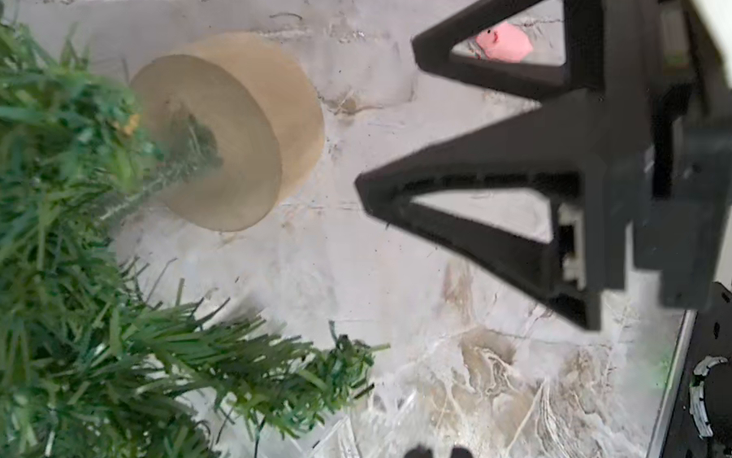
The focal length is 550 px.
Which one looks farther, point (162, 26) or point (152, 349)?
point (162, 26)

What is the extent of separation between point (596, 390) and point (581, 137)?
1.107 feet

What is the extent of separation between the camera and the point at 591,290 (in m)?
0.130

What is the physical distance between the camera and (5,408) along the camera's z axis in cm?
16.4

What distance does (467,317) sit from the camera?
392 millimetres

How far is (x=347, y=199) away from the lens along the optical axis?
0.387 meters

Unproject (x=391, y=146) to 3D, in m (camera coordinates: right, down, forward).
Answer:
(0.021, -0.060, 0.412)

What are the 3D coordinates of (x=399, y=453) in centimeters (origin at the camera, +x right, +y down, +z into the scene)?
(2.4, 12.7, 35.3)

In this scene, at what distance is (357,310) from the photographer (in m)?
0.369

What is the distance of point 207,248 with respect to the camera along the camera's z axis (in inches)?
13.81

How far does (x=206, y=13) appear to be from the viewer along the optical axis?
393 mm

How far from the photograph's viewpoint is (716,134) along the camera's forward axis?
0.374ft

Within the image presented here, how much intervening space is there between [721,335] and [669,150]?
0.423 metres

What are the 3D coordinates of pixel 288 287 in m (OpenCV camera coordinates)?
(-0.045, 0.032, 0.359)

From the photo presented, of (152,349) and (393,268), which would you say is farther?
(393,268)

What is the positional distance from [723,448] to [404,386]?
26.8 centimetres

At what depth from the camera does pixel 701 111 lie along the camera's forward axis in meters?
0.118

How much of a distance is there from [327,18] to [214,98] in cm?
18.8

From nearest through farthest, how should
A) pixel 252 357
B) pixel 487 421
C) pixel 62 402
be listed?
pixel 62 402, pixel 252 357, pixel 487 421

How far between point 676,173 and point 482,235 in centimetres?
5.4

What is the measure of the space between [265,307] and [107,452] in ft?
0.544

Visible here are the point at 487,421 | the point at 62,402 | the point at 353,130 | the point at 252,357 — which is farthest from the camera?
the point at 353,130
